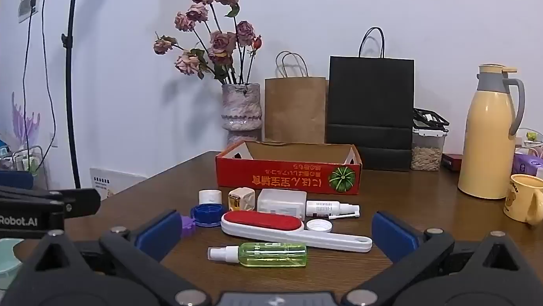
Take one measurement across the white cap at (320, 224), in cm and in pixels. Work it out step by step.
True size ~ 4.2 cm
Edges: (306, 223), (332, 226)
Size in pixels = sqrt((332 - 306)**2 + (226 - 223)**2) = 26 px
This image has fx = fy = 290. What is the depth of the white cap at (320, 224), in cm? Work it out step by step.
Distance = focal length * true size / size in pixels = 290 * 4.2 / 26 = 46.8 cm
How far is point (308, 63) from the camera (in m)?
0.933
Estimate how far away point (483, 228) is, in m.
0.417
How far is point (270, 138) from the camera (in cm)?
95.6
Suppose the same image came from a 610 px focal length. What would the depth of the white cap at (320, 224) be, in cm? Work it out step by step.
Distance = focal length * true size / size in pixels = 610 * 4.2 / 26 = 98.5 cm
